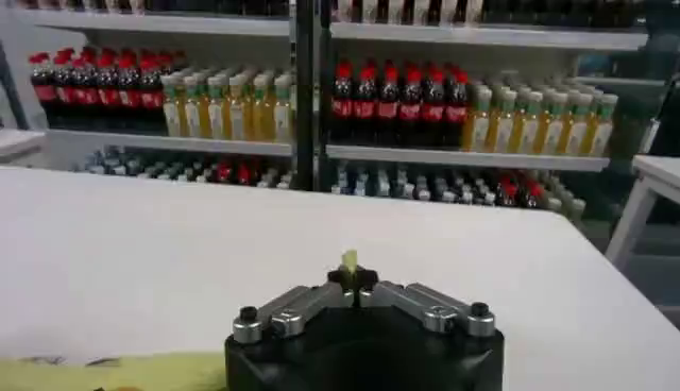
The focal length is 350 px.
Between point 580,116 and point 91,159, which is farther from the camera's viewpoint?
point 91,159

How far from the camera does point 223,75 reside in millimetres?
1151

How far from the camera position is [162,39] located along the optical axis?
1.33 m

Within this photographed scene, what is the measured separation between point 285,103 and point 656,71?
1065mm

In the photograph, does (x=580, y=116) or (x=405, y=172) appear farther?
(x=405, y=172)

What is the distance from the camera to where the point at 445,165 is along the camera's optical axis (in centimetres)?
139.0

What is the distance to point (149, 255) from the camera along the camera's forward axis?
456 mm

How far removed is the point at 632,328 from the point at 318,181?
87.1 cm

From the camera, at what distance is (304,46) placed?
942mm

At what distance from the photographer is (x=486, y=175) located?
1.33 meters

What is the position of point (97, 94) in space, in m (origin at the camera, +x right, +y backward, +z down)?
(-0.810, -1.140, -0.354)

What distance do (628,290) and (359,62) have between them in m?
1.11

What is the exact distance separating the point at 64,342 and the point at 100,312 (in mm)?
40

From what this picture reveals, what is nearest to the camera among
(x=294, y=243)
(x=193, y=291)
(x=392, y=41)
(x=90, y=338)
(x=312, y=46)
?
(x=90, y=338)

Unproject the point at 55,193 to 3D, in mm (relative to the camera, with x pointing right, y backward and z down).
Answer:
(-500, -603, -14)

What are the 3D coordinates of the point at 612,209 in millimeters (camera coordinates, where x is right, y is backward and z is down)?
(864, -1122, 24)

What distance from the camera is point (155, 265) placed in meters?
0.44

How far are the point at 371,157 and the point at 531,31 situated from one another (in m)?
0.58

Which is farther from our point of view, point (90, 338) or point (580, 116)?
point (580, 116)

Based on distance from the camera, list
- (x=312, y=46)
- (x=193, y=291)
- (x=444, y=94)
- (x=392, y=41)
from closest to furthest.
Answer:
(x=193, y=291)
(x=312, y=46)
(x=444, y=94)
(x=392, y=41)

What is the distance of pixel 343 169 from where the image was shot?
1.34 meters

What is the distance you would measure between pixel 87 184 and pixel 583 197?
4.756 ft

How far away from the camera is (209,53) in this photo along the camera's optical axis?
4.411 ft
